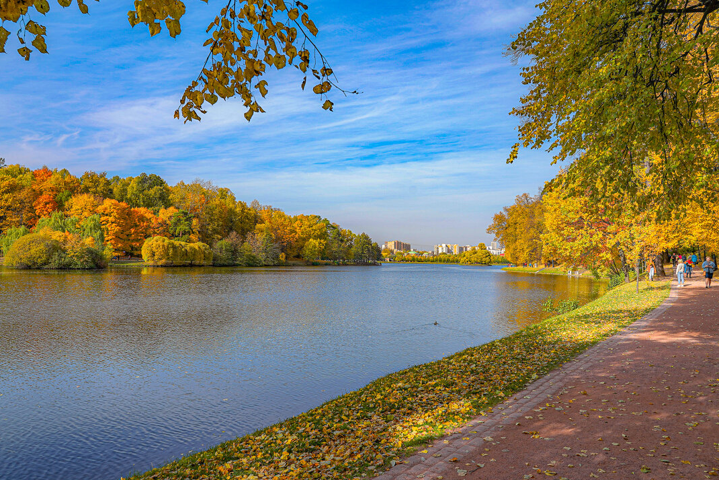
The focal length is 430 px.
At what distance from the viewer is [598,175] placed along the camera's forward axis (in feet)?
24.5

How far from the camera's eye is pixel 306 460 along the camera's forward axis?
16.5 ft

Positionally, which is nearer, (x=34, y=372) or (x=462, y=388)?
(x=462, y=388)

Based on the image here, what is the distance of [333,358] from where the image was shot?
462 inches

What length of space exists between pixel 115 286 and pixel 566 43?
30.5m

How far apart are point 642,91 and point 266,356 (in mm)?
10272

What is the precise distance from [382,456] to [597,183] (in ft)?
23.4

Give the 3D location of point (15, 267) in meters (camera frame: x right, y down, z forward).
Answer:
(-36.02, 2.93, 45.25)

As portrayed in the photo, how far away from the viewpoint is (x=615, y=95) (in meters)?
6.71

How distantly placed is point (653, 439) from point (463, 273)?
69163mm

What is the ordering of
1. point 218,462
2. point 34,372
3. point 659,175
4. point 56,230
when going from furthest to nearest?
point 56,230 > point 34,372 > point 659,175 > point 218,462

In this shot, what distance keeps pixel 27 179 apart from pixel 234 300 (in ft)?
205

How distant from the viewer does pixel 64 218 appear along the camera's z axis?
50.4 meters

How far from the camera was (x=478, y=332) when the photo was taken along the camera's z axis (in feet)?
50.6

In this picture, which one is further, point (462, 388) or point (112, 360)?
point (112, 360)

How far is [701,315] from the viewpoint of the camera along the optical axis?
1294 cm

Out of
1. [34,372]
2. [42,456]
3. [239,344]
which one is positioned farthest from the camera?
[239,344]

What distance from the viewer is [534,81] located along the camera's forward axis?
10.3 meters

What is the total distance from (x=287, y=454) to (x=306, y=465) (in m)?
0.48

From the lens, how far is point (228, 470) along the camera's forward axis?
5.00 meters

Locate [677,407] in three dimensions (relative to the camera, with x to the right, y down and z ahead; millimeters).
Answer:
(4239, 2230, 5752)

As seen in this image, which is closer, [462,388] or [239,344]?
[462,388]

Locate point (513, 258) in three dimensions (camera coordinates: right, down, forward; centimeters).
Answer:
(2769, 333, 7736)
